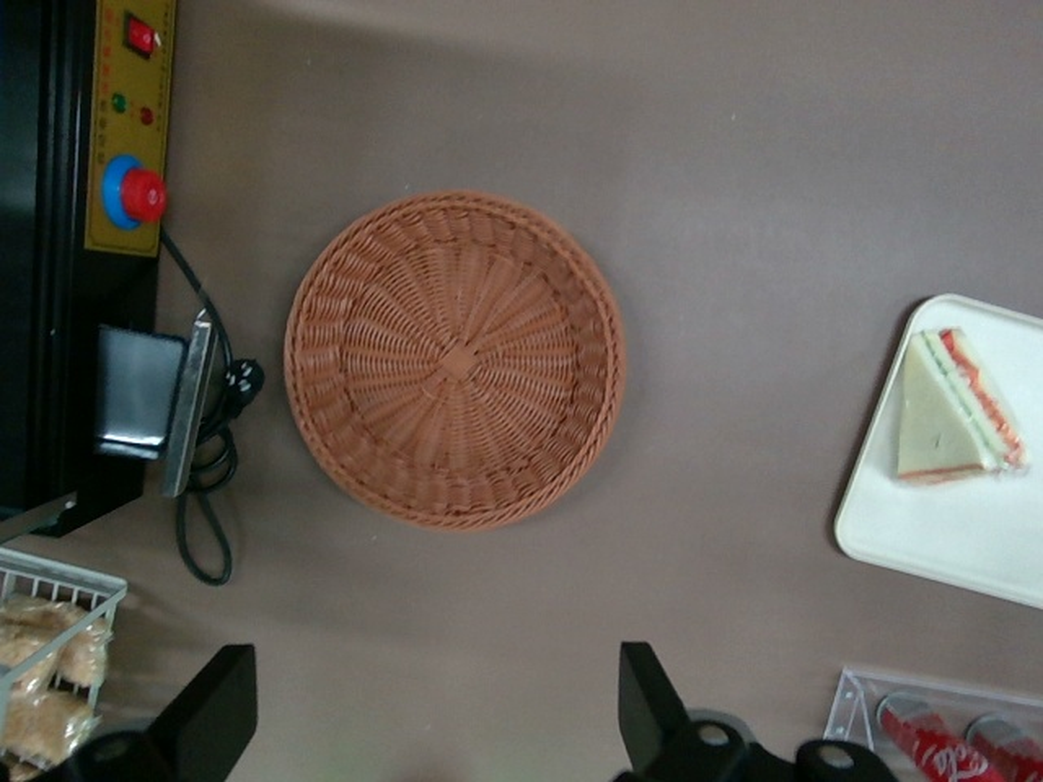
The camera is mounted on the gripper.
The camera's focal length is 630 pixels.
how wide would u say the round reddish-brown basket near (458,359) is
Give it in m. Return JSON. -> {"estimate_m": 0.29}
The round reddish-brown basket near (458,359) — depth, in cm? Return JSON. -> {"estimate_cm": 58}
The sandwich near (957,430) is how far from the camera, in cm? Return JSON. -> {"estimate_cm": 53}
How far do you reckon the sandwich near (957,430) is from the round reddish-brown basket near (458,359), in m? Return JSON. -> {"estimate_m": 0.44}
